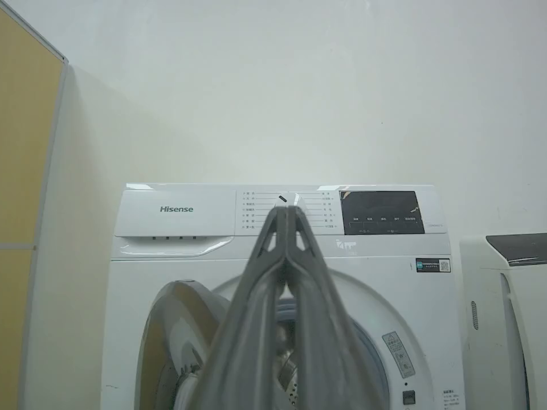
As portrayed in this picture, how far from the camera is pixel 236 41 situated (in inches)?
42.10

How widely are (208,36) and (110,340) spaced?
1.074 m

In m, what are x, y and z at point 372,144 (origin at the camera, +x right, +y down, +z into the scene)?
(0.361, -0.220, 0.997)

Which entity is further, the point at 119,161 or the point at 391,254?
the point at 119,161

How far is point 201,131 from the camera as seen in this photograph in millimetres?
1025

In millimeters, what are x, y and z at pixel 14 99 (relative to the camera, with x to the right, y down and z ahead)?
(-789, -322, 844)

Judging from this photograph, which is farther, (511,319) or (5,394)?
(5,394)

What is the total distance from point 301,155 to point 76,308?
3.023 ft

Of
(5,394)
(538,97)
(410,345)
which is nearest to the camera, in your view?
(410,345)

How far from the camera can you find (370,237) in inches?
19.34

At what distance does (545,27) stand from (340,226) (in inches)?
56.98

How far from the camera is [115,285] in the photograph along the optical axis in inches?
18.35

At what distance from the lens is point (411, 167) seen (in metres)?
0.983

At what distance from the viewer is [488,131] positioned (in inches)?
39.07

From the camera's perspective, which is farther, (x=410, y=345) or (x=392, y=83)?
(x=392, y=83)

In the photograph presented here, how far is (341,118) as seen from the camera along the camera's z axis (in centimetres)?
101.2

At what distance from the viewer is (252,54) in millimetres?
1060

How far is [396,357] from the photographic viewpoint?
0.476m

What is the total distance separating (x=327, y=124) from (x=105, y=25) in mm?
963

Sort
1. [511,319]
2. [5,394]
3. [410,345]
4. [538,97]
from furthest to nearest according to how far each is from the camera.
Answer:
1. [538,97]
2. [5,394]
3. [511,319]
4. [410,345]

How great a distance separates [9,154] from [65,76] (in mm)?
402

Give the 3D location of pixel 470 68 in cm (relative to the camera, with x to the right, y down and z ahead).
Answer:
(78.6, -55.0, 102.7)

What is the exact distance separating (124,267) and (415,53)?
121.1 centimetres
